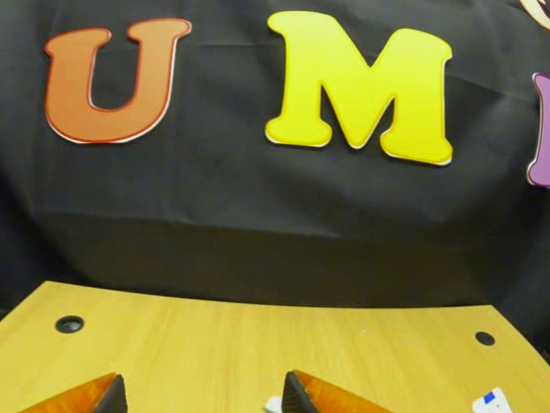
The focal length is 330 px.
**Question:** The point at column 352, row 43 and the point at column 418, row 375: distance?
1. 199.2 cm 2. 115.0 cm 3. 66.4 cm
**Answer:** 3.

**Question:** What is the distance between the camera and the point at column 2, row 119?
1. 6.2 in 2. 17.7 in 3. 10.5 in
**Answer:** 2.

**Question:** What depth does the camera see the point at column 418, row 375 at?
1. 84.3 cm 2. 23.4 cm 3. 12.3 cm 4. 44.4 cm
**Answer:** 4.

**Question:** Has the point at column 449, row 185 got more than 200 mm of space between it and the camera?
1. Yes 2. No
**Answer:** 1.

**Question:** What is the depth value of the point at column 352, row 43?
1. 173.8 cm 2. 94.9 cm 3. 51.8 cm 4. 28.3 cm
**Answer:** 3.

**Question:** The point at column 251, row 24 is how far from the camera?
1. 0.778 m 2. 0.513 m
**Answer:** 2.

